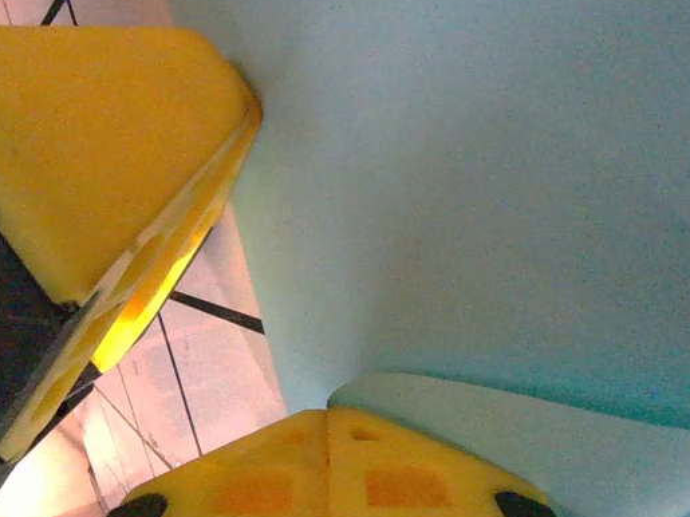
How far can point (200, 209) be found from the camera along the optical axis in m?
0.09

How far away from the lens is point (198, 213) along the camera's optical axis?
0.09 meters

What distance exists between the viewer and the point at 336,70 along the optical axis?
3.04 inches

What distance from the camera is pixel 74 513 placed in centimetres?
62.5

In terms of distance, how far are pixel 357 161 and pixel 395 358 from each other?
0.03 m

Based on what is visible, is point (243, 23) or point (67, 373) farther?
point (243, 23)

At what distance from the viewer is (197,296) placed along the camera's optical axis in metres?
0.15

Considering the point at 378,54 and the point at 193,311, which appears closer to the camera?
the point at 378,54

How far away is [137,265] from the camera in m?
0.07

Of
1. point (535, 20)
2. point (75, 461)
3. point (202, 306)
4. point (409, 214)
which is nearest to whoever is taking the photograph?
point (535, 20)

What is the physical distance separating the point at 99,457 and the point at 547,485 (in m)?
0.50

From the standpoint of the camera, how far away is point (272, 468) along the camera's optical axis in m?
0.07

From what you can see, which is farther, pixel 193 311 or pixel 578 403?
pixel 193 311

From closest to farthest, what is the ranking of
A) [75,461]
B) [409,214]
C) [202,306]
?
1. [409,214]
2. [202,306]
3. [75,461]

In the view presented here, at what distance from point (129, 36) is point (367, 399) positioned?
0.07 meters

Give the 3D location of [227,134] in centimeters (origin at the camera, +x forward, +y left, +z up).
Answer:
(7.2, 1.6, 1.7)

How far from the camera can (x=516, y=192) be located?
0.201 ft

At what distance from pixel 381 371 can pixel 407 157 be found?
1.55 inches

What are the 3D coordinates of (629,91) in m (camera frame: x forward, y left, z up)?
(0.049, -0.026, 0.015)

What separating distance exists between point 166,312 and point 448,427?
126 millimetres

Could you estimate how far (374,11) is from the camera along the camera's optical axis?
0.224ft

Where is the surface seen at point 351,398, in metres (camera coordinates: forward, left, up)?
(0.094, -0.001, -0.025)

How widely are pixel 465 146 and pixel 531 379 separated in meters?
0.03
